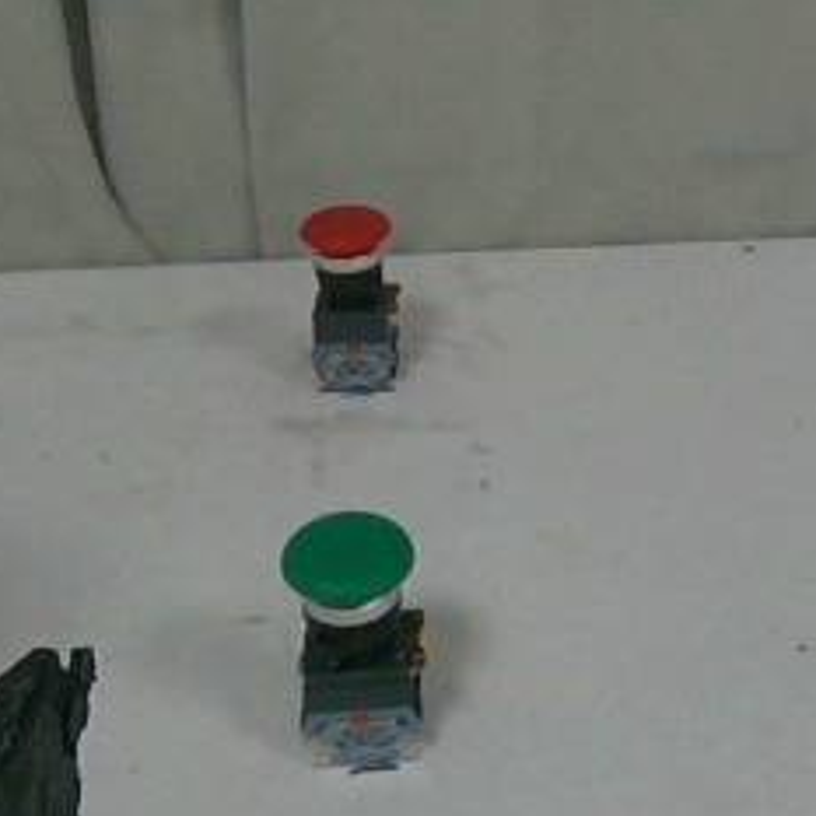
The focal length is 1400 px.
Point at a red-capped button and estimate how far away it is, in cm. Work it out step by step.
Position in the image: (351, 229)
Opposite edges: (302, 232), (390, 232)
Span in pixels = 390 − 302 = 88 px
Physical span ≈ 3.7 cm
Depth = focal length × physical span ÷ span in pixels = 1400 × 3.7 ÷ 88 = 58.9 cm
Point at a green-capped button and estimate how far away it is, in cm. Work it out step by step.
Position in the image: (344, 562)
Opposite edges: (281, 560), (411, 560)
Span in pixels = 411 − 281 = 130 px
Physical span ≈ 3.8 cm
Depth = focal length × physical span ÷ span in pixels = 1400 × 3.8 ÷ 130 = 40.9 cm
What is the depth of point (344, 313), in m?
0.594
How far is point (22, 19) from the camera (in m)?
0.618
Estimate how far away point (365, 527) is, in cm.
41.9
